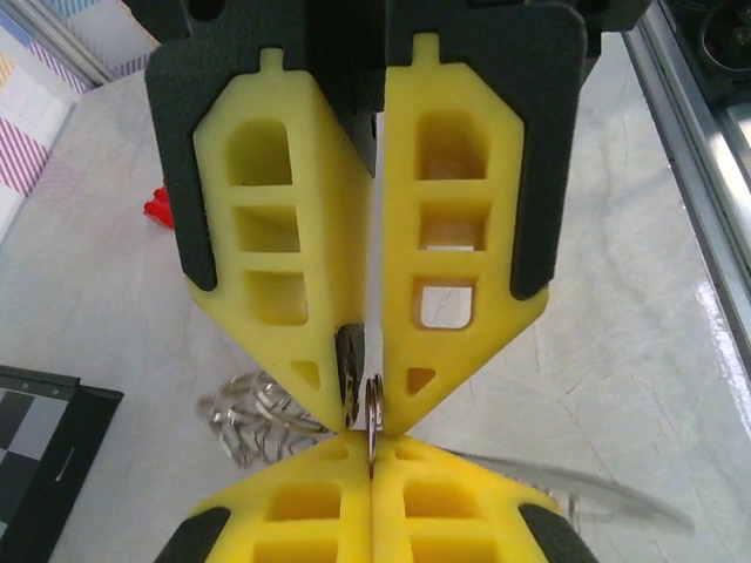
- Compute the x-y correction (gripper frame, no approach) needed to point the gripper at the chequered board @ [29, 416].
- Left by 25.2 centimetres, then down by 16.6 centimetres
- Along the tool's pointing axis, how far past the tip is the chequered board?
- 19.4 centimetres
